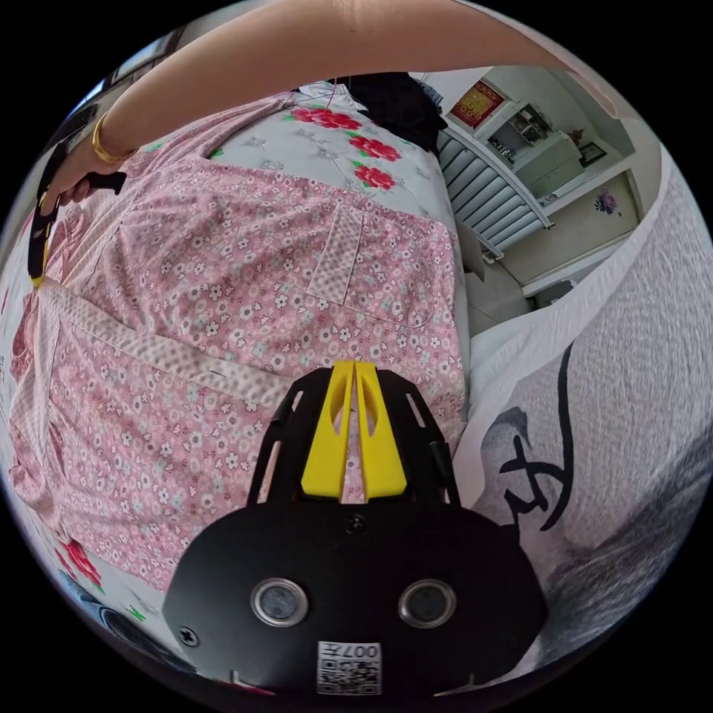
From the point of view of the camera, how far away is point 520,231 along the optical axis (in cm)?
109.1

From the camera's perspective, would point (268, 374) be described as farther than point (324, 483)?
Yes

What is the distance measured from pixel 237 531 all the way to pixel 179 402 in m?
0.14

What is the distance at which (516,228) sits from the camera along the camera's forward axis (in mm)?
1089

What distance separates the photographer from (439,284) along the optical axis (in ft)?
0.75

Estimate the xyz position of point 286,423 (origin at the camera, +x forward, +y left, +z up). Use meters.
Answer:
(0.079, 0.029, -0.024)

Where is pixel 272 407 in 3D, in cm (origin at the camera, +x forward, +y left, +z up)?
(15.5, 6.8, -3.4)

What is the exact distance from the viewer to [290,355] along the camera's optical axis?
6.28 inches

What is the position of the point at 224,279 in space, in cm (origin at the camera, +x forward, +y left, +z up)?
(14.7, 11.3, 7.1)

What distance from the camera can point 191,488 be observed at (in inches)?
4.49

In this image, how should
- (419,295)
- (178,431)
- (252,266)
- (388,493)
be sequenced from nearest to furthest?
(388,493), (178,431), (252,266), (419,295)

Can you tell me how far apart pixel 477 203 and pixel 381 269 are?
1.58 m

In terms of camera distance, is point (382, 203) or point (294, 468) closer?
point (294, 468)

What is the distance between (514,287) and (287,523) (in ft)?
8.45

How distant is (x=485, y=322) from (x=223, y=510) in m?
1.86

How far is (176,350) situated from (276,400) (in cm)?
9.2

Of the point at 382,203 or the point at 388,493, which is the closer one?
the point at 388,493

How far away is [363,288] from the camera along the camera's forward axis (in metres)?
0.20

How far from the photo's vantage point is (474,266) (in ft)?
2.40

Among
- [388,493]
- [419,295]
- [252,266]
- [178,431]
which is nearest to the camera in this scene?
[388,493]

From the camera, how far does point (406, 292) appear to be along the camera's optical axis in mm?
208

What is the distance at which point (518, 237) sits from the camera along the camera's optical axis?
1.14 meters

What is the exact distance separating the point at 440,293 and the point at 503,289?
2.12 m
